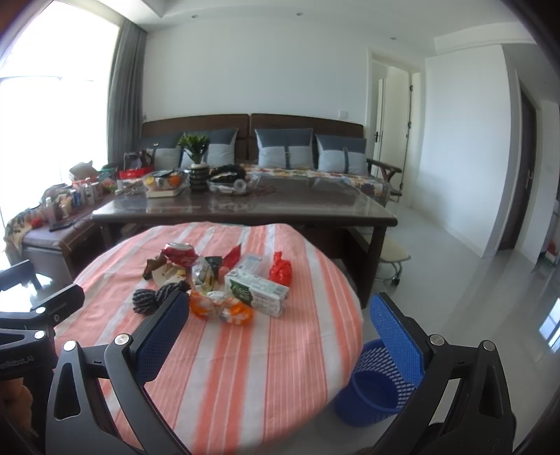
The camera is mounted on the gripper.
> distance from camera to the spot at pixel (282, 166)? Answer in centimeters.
205.4 cm
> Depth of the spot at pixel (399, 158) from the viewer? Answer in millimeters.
2725 mm
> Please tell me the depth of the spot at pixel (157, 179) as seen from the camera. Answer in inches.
34.0 in
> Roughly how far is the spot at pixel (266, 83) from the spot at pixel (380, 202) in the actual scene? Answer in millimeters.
1731 mm
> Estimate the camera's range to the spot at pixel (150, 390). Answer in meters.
0.196 m
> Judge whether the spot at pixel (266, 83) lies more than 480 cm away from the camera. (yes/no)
no
